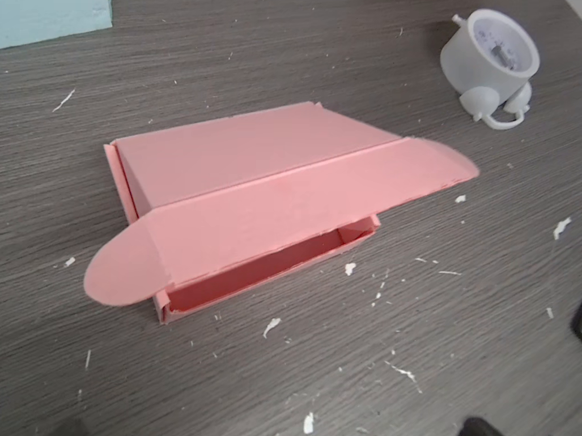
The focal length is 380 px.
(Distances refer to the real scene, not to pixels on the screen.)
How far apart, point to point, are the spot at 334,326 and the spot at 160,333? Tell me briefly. Roughly 0.118 metres.
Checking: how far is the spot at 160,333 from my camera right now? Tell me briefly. Around 0.232 metres.
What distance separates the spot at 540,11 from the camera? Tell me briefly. It's 0.537 metres away.
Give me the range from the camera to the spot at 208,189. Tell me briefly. The spot at 208,189 sits about 0.168 metres away.
